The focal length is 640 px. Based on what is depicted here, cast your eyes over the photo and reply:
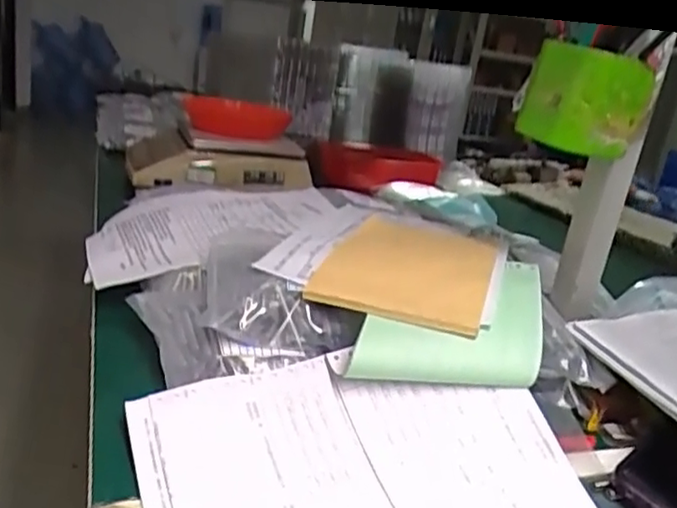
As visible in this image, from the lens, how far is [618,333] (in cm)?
61.3

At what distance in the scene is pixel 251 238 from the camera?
66.2cm

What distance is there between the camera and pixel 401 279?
577mm

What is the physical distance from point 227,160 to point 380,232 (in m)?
0.62

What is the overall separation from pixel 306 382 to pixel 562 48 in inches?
14.05

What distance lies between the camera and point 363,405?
0.49m

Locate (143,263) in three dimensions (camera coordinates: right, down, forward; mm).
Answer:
(-213, 10, 699)

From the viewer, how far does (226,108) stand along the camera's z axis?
1.27 meters

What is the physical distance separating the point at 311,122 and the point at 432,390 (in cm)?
137.7

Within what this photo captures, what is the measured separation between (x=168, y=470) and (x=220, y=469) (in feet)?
0.11

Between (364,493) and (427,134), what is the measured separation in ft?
4.89

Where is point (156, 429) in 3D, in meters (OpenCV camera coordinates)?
(-0.131, 0.126, 0.462)

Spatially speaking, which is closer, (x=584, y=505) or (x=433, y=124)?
(x=584, y=505)

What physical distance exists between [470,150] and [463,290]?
5.437 feet

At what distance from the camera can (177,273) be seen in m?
0.67

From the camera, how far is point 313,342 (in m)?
0.54

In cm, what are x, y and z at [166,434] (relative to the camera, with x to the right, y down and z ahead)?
(-12.3, 12.9, 45.8)

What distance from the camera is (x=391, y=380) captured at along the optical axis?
0.50m

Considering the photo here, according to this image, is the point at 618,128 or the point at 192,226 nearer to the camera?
the point at 618,128

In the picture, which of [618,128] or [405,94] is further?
[405,94]

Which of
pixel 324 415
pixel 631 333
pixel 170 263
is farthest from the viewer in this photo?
pixel 170 263

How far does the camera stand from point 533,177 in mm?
1843

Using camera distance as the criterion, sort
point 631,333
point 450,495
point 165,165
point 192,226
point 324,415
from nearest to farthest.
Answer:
point 450,495 → point 324,415 → point 631,333 → point 192,226 → point 165,165
